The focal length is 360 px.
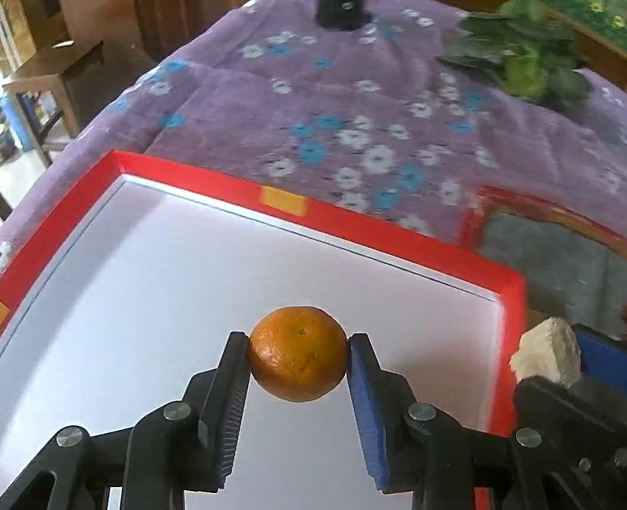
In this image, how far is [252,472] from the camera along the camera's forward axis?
0.133 metres

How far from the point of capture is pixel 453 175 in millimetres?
249

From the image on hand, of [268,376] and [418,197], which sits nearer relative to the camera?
[268,376]

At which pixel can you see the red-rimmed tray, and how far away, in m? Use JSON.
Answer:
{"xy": [407, 251], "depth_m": 0.188}

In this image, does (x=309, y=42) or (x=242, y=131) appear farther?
(x=309, y=42)

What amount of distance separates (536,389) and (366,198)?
16.3 centimetres

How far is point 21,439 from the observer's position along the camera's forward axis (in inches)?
4.79

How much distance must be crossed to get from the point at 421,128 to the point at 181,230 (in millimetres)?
207

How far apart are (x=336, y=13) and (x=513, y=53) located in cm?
21.5

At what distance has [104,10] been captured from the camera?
0.996m

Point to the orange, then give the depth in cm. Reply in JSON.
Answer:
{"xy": [297, 352], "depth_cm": 10.6}

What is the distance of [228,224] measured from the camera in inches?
8.06

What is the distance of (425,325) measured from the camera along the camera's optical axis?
0.179 metres

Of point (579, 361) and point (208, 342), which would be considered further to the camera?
point (208, 342)

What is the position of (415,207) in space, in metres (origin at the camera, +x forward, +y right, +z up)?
(0.232, 0.068, 0.032)

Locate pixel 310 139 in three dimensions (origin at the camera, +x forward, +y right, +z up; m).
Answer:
(0.259, -0.002, 0.085)

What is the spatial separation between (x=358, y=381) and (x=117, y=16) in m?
1.533

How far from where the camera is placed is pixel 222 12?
44.77 inches

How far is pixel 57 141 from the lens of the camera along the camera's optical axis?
120.7 cm

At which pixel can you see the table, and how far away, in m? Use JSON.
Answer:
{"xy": [360, 122], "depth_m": 0.276}
